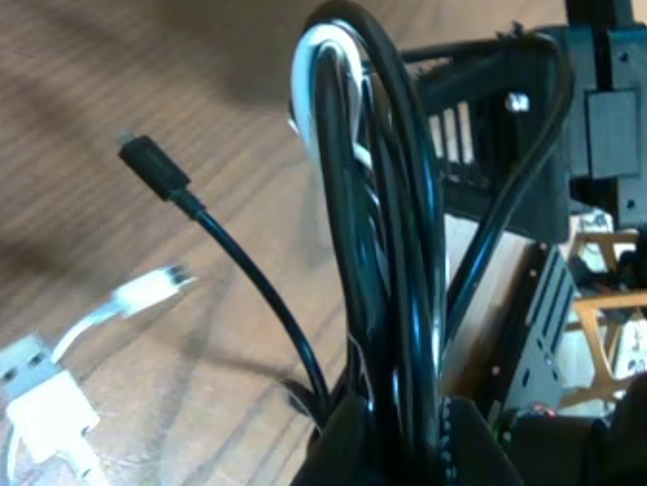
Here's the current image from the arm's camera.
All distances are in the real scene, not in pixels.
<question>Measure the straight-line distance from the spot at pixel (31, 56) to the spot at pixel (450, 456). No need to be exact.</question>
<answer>around 22cm</answer>
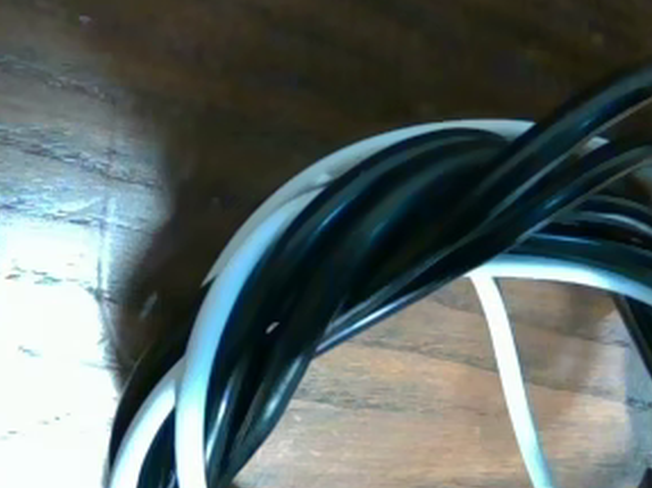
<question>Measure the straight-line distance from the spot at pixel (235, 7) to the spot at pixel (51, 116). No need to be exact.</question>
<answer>around 2cm</answer>
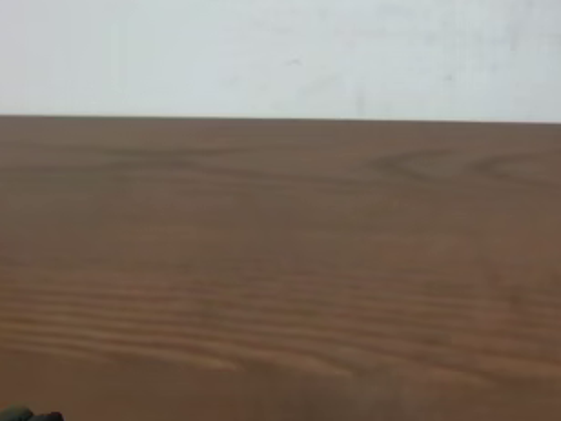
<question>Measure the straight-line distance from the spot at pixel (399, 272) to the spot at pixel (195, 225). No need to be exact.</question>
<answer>around 16cm</answer>
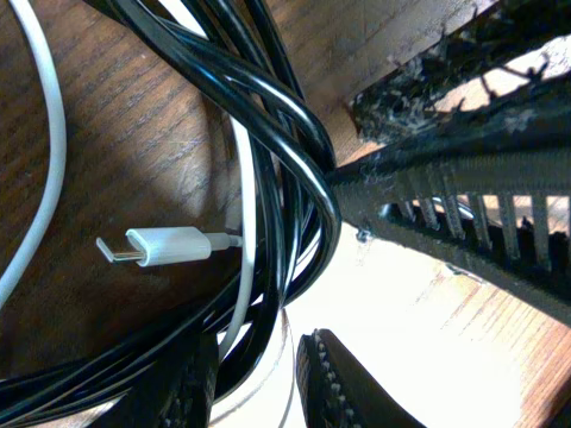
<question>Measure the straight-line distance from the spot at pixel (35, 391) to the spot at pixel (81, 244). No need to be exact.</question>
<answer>around 3cm</answer>
